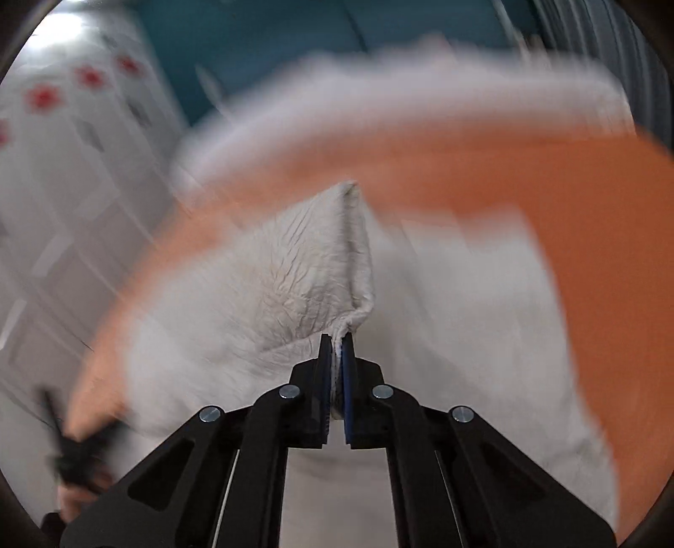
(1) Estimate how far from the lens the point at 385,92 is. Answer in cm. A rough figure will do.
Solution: Close to 47 centimeters.
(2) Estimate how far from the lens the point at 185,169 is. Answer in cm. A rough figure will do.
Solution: Close to 75 centimeters.
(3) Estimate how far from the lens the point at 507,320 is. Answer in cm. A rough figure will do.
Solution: Close to 16 centimeters.
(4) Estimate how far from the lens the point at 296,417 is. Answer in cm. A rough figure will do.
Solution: Close to 7 centimeters.
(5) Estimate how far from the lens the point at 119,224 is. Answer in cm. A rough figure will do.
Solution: Close to 106 centimeters.
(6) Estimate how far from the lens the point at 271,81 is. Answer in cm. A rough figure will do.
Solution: Close to 115 centimeters.
